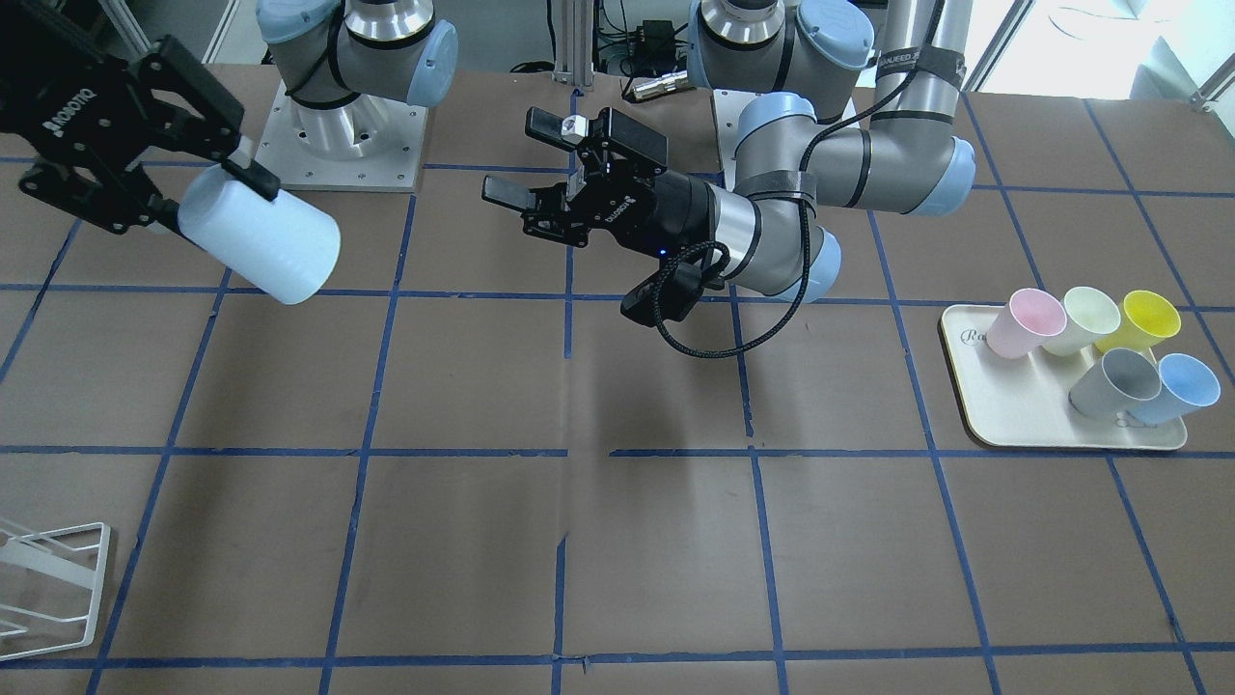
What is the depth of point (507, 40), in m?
2.286
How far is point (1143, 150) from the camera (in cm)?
117.3
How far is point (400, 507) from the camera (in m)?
0.808
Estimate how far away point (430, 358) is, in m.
0.908
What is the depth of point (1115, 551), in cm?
82.4
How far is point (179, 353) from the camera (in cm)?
89.9
